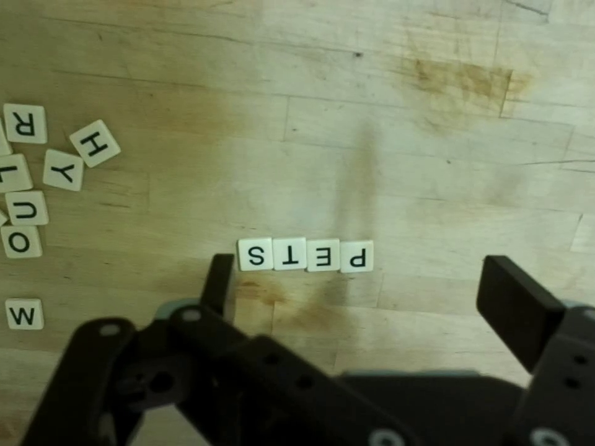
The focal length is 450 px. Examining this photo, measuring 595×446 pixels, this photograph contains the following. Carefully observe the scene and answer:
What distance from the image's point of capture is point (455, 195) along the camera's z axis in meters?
0.254

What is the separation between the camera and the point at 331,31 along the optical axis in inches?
8.65

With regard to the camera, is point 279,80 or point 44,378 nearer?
point 279,80

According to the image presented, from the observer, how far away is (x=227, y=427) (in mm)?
98

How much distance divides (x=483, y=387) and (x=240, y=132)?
0.568 feet

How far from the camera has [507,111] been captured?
24.0cm

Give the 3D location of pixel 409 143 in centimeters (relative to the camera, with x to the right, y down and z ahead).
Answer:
(5.8, -4.2, 24.2)

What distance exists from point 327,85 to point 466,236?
11.6cm

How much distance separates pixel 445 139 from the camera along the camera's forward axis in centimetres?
24.2

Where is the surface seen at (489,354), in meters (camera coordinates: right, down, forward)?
(0.119, 0.082, 0.292)

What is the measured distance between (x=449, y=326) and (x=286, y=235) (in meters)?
0.117

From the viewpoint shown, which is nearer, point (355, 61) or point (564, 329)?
point (564, 329)

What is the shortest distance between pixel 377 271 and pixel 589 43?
0.505ft

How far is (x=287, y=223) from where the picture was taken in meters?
0.251

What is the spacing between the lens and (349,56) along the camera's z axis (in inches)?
8.83

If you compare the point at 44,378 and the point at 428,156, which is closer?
the point at 428,156

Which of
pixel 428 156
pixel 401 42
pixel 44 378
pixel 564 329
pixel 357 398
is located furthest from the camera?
pixel 44 378

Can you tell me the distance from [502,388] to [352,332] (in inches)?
7.37

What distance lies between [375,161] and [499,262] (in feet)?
0.346

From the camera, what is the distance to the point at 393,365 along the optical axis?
289 millimetres

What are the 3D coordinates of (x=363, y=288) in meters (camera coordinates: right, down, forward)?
(0.038, 0.039, 0.269)

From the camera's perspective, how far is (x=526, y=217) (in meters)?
0.262

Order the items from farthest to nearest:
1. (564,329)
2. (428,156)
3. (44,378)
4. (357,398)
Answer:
1. (44,378)
2. (428,156)
3. (564,329)
4. (357,398)
